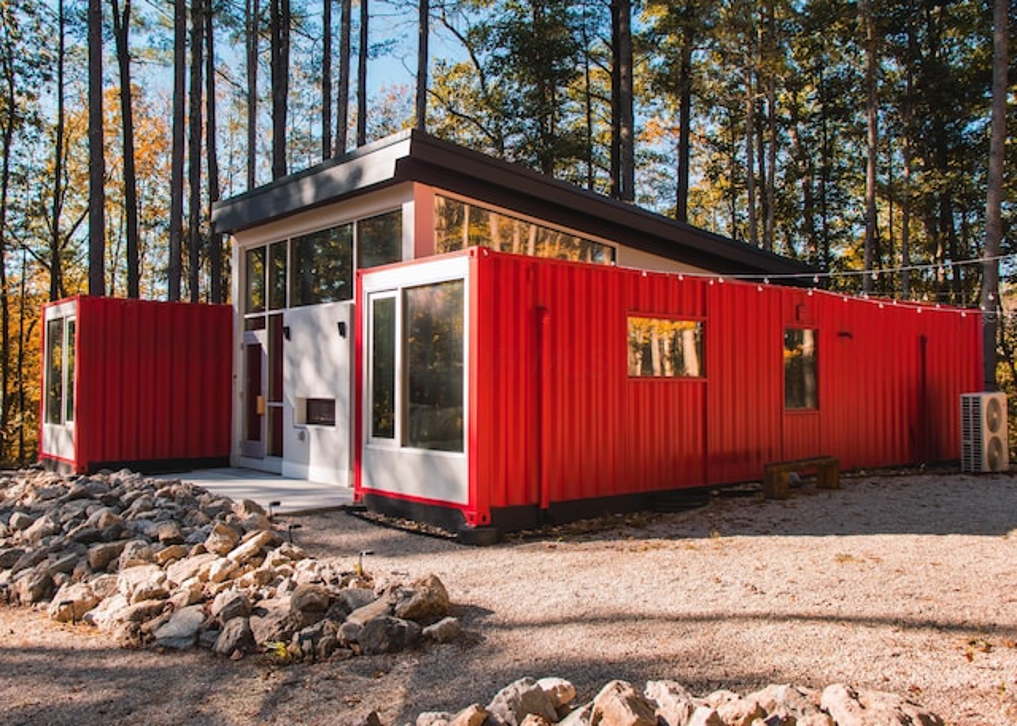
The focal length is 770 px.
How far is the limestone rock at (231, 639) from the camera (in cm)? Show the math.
Edges: (214, 642), (255, 642)
Actual size ≈ 19.5 cm
Size in the image = 255 − 214 = 41 px
Depth = focal length × actual size ÷ size in the image = 770 × 19.5 ÷ 41 = 366.2 cm
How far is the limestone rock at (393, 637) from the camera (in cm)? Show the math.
Edges: (357, 637), (421, 633)
Actual size ≈ 29.9 cm
Size in the image = √((421 − 357)² + (637 − 633)²) = 64 px
Depth = focal length × actual size ÷ size in the image = 770 × 29.9 ÷ 64 = 359.7 cm
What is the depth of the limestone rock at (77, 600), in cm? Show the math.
Edges: (51, 619), (90, 586)
Actual size ≈ 30.4 cm
Size in the image = √((90 − 51)² + (619 − 586)²) = 51 px
Depth = focal length × actual size ÷ size in the image = 770 × 30.4 ÷ 51 = 459.0 cm
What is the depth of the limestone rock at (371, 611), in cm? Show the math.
Edges: (345, 622), (391, 603)
Actual size ≈ 24.3 cm
Size in the image = √((391 − 345)² + (622 − 603)²) = 50 px
Depth = focal length × actual size ÷ size in the image = 770 × 24.3 ÷ 50 = 374.2 cm
